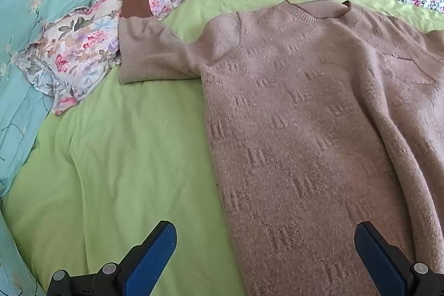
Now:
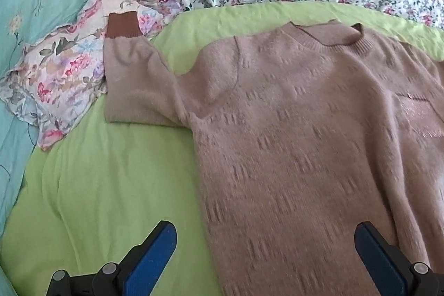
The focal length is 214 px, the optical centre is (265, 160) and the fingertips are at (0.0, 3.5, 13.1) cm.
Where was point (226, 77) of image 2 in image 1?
[230, 40]
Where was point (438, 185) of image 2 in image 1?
[422, 114]
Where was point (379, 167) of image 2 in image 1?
[364, 97]
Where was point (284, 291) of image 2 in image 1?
[280, 193]
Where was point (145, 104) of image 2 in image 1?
[158, 62]
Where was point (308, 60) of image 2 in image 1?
[301, 28]
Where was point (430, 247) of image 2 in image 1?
[421, 163]
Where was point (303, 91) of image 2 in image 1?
[297, 49]
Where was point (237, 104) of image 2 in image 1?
[239, 57]
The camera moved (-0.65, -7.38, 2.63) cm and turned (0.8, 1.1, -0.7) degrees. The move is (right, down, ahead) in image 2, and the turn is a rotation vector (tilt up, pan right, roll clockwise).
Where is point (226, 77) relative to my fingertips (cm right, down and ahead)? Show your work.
Same point in image 1: (230, 40)
Lens distortion: too large to triangulate
Depth ≈ 27.9 cm
Right of the camera ≈ -5.4 cm
Down from the camera ≈ -11.6 cm
Offset = (right, down, depth) − fingertips = (-5.4, -11.6, 27.9) − (0.0, 3.5, 13.1) = (-5.4, -15.1, 14.8) cm
Between the fingers? no
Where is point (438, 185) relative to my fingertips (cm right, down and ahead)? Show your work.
Same point in image 1: (422, 114)
Lens distortion: too large to triangulate
Depth ≈ 17.1 cm
Right of the camera ≈ 18.4 cm
Down from the camera ≈ 2.6 cm
Offset = (right, down, depth) − fingertips = (18.4, 2.6, 17.1) − (0.0, 3.5, 13.1) = (18.4, -0.9, 4.0) cm
Between the fingers? no
